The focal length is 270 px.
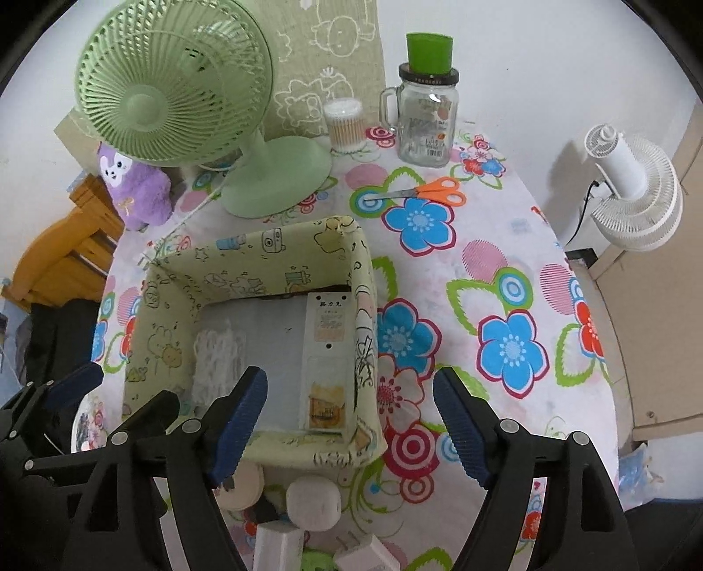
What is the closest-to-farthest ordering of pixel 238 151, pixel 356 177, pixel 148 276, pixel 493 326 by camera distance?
pixel 148 276 < pixel 493 326 < pixel 356 177 < pixel 238 151

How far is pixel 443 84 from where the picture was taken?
0.219 m

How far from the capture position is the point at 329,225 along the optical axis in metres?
0.185

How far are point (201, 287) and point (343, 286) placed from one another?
142mm

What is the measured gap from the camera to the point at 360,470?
20.2 cm

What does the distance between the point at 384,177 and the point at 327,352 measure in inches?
9.85

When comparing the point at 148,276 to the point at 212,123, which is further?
the point at 148,276

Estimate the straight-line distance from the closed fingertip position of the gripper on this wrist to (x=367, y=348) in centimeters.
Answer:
2.2

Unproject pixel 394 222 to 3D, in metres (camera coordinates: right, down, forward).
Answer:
(0.052, -0.091, 0.303)

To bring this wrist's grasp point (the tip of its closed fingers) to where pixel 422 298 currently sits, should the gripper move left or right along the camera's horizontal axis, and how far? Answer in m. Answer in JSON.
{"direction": "right", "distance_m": 0.071}

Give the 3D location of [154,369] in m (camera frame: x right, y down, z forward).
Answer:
(-0.172, 0.061, 0.189)

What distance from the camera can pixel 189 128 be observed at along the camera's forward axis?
0.170 meters

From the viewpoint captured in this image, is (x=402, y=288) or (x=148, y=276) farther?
(x=402, y=288)

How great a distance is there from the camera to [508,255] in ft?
0.873

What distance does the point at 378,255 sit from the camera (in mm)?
287

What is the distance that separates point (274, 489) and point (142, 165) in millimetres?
481

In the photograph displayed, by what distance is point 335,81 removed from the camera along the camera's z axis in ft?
1.057

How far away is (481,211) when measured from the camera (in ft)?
0.968

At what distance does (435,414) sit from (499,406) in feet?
0.205

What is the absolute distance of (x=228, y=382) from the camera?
221mm

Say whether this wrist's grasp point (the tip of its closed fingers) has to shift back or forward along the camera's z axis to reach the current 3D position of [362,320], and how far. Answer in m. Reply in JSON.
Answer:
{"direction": "forward", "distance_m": 0.024}

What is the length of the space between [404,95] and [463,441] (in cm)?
34.5

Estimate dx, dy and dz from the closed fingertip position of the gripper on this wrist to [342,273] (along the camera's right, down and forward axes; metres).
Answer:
(-0.007, -0.059, 0.103)

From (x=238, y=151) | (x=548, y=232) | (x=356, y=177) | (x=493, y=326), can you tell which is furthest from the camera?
(x=238, y=151)

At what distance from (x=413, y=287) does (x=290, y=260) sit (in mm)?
125

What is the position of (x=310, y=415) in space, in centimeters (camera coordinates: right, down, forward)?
(-3.1, 9.1, 20.1)

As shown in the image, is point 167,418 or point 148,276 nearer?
point 167,418
